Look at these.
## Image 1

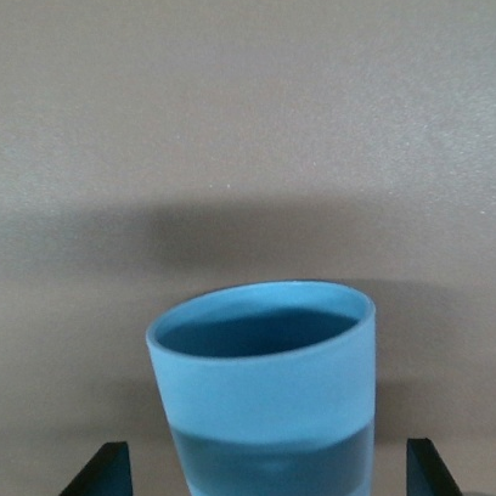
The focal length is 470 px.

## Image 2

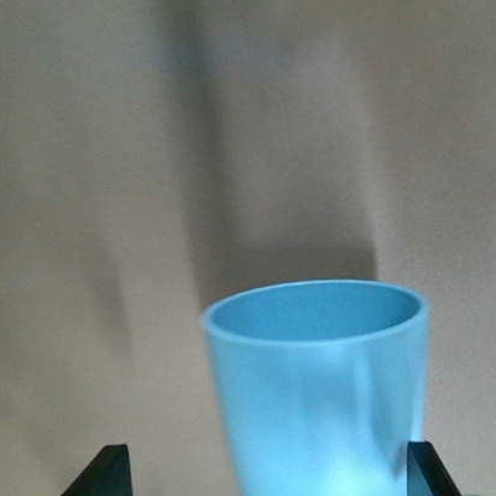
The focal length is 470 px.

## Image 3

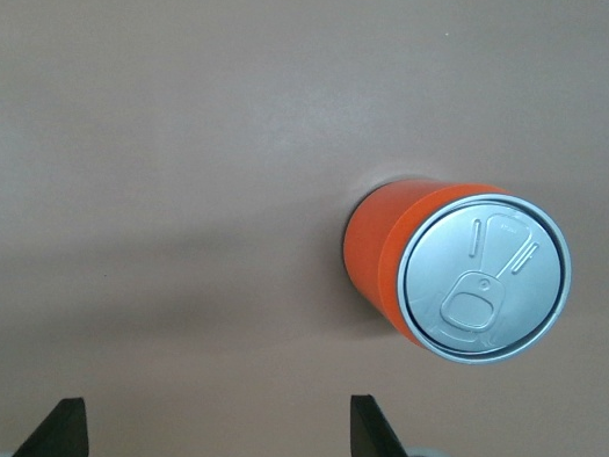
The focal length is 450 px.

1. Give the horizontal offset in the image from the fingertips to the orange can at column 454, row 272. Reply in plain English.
For the orange can at column 454, row 272: 0.206 m to the right.
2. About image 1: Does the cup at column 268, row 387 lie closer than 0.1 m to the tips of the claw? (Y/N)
Y
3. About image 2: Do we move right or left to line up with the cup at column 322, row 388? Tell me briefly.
Right.
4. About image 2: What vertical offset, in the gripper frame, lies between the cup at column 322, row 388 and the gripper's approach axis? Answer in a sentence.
I'd say 0.029 m up.
